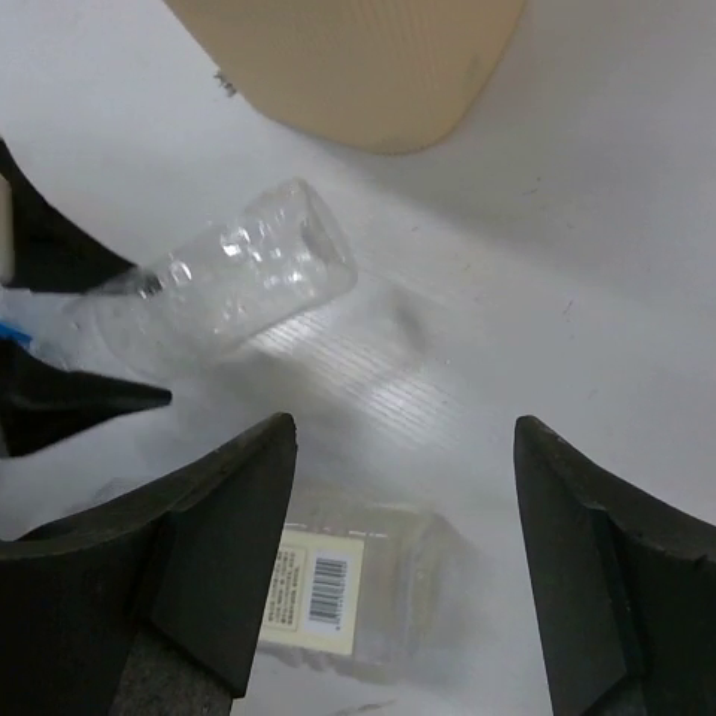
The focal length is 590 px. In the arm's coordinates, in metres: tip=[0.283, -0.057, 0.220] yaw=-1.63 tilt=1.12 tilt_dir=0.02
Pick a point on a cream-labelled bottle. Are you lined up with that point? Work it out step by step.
Cream-labelled bottle: pixel (330, 591)
Where the gripper would land if lowered vertically: (472, 468)
Offset right in the image ≈ -0.060 m
Offset up in the image ≈ -0.061 m
Image right, in the arm's axes = (cos(yaw), sin(yaw)) = (cos(-1.63), sin(-1.63)) = (-0.059, -0.998)
Image up, in the arm's axes = (-sin(yaw), cos(yaw)) = (0.998, -0.059)
Move = offset right * image right + offset up * image up = -0.060 * (-0.059, -0.998) + (-0.061) * (0.998, -0.059) = (-0.057, 0.063) m
Target = tip + move = (0.283, -0.057) + (-0.057, 0.063) = (0.226, 0.006) m
Length of the move = sqrt((-0.057)^2 + 0.063^2) = 0.085 m
Lined up (within 0.02 m)? 0.085 >= 0.02, so no
